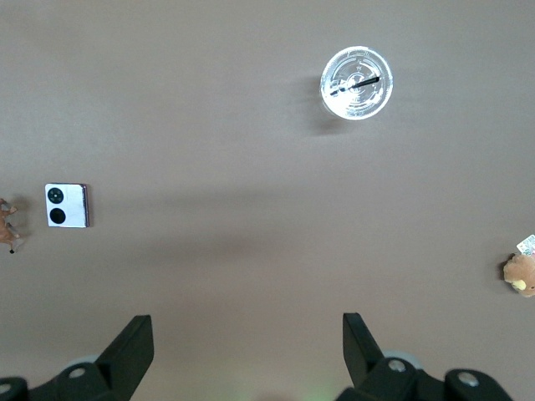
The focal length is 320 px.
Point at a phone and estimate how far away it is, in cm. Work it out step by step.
Location: (66, 206)
Opposite edges: (65, 183), (68, 227)
Size in the image = sqrt((68 - 65)^2 + (227 - 183)^2) = 44 px
Actual size: about 8.6 cm
Depth = focal length * actual size / size in the image = 320 * 8.6 / 44 = 62.5 cm
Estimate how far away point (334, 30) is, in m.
0.551
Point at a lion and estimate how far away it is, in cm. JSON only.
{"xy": [2, 228], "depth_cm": 61.1}
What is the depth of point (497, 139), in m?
0.572
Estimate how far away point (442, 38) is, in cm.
54.5
